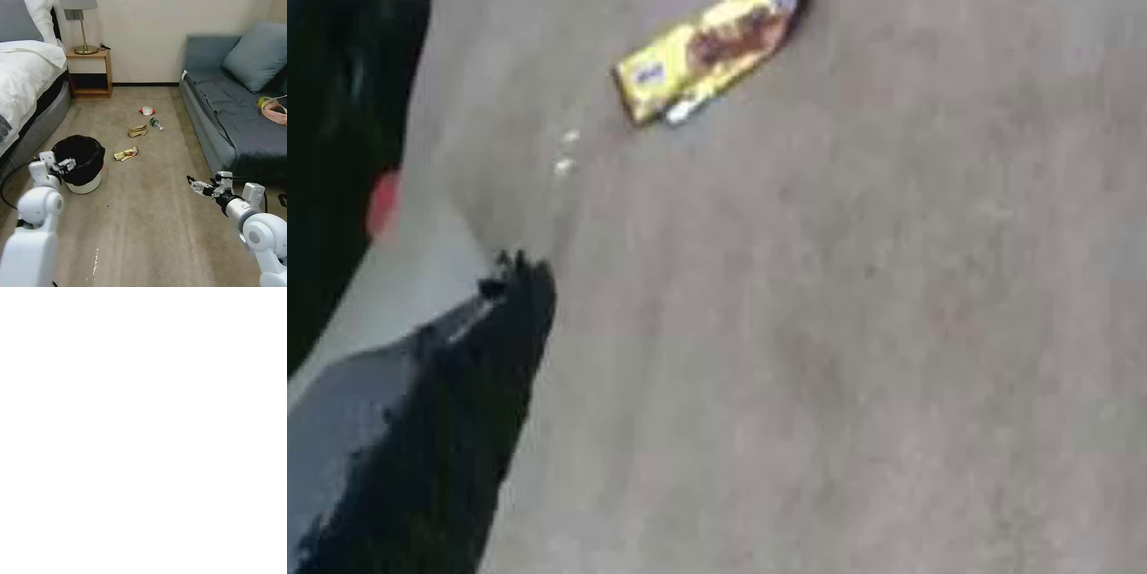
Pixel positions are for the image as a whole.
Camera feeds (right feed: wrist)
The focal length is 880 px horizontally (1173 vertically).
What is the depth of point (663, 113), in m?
0.80
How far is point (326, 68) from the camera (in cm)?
54.3
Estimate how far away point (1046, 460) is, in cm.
53.2
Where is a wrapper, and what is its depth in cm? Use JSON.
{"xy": [716, 35], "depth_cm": 81.2}
